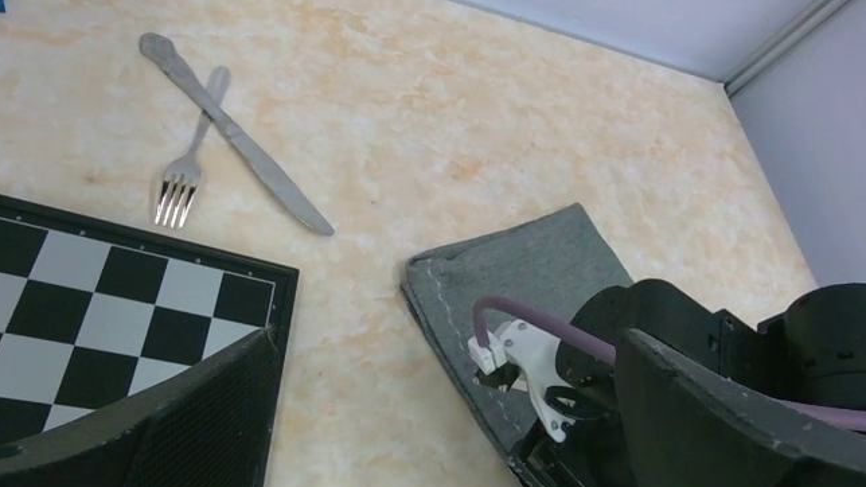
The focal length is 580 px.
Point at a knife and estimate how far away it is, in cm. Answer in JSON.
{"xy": [156, 46], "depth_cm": 48.0}
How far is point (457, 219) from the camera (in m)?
0.548
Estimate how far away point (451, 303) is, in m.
0.494
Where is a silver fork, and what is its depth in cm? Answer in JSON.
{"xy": [184, 174], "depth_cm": 43.4}
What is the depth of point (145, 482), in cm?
8.4
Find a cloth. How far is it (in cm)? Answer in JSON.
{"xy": [543, 263], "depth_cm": 56.4}
